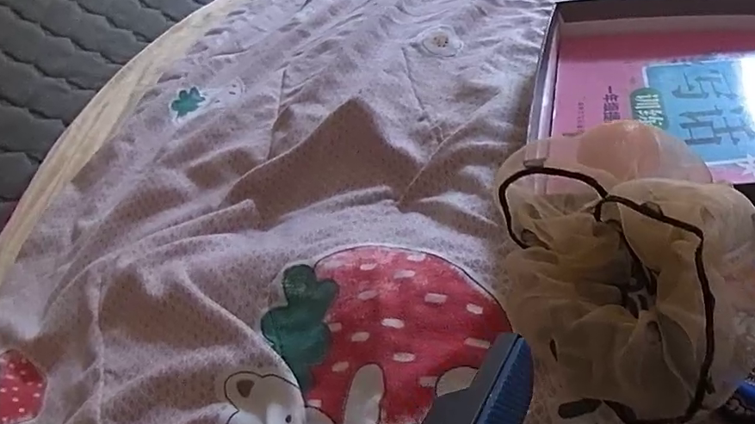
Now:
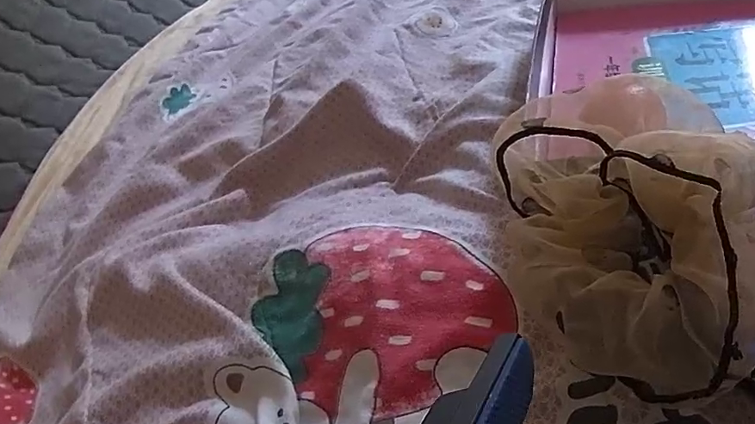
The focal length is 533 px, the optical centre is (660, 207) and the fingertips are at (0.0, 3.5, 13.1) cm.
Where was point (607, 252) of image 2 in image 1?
[599, 285]
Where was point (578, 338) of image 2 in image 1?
[569, 363]
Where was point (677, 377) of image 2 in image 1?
[656, 404]
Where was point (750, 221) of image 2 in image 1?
[730, 263]
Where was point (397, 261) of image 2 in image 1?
[402, 282]
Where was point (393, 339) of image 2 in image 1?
[398, 356]
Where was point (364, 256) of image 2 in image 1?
[371, 276]
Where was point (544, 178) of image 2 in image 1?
[543, 215]
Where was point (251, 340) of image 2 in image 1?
[262, 349]
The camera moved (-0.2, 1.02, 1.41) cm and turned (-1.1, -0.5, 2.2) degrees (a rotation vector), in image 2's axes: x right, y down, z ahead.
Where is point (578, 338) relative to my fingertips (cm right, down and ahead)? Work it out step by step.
Match in image 1: (569, 363)
Lens distortion: too large to triangulate
Estimated depth ≈ 15.0 cm
Right of the camera = (x - centre x) * depth / focal length = (578 - 660) * 15.0 / 533 = -2.3 cm
Down from the camera = (y - centre y) * depth / focal length = (338 - 207) * 15.0 / 533 = 3.7 cm
Offset = (right, down, depth) - fingertips = (-2.3, 3.7, 15.0) - (0.0, 3.5, 13.1) = (-2.3, 0.2, 1.9) cm
Between the fingers? no
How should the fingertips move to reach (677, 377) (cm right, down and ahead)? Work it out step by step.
Match in image 1: (656, 404)
Lens distortion: too large to triangulate
Estimated depth ≈ 13.9 cm
Right of the camera ≈ 0.4 cm
Down from the camera ≈ 4.6 cm
Offset = (right, down, depth) - fingertips = (0.4, 4.6, 13.9) - (0.0, 3.5, 13.1) = (0.4, 1.1, 0.8) cm
Between the fingers? maybe
